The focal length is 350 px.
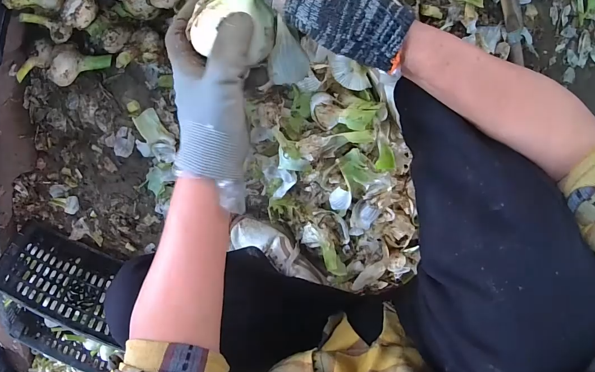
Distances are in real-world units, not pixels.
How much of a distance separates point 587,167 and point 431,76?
0.443 ft

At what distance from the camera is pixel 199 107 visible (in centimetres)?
23.2

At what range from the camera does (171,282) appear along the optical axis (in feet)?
0.822

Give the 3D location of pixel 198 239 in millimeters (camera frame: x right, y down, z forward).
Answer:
(-75, 42, 257)

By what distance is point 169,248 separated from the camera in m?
0.253

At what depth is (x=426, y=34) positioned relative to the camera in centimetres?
20.7

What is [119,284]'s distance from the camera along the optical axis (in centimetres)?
31.7

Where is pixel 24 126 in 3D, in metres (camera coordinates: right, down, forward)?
(-0.528, -0.100, 0.511)

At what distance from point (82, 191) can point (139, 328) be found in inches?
20.33

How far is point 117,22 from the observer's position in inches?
15.46

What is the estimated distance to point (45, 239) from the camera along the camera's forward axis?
674 millimetres

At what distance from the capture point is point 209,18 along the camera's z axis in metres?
0.228

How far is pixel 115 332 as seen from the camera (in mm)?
301

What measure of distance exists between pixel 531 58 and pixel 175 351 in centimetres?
66.6

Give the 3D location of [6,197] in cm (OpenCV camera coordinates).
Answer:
(-64.6, 5.0, 57.3)

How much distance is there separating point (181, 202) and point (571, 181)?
11.29 inches
